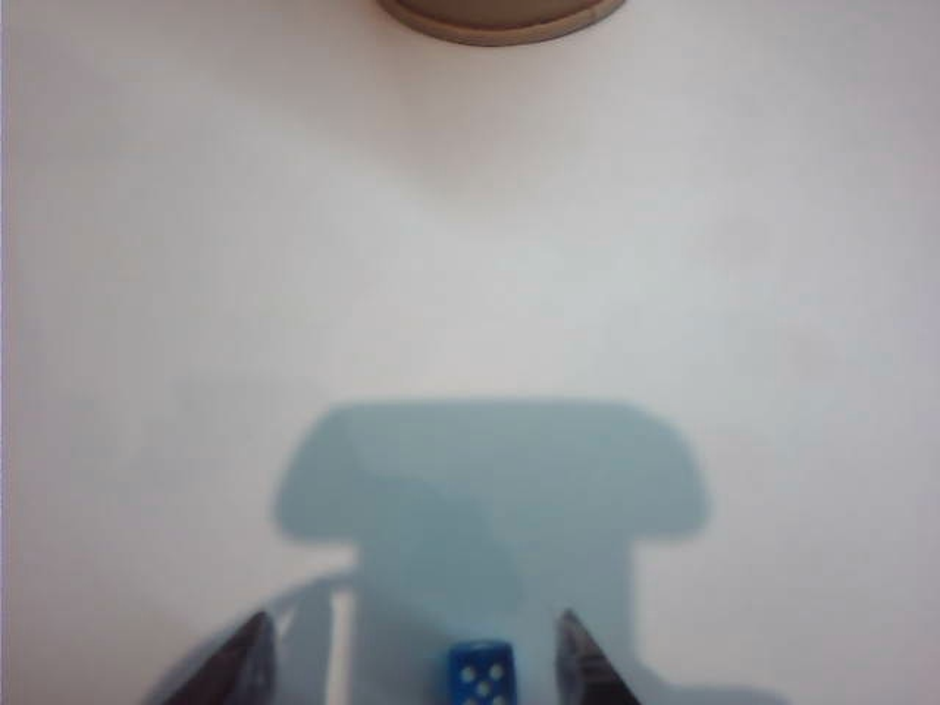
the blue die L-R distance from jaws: Right: 9mm
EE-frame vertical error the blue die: Down: 25mm
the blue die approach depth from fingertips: 8mm
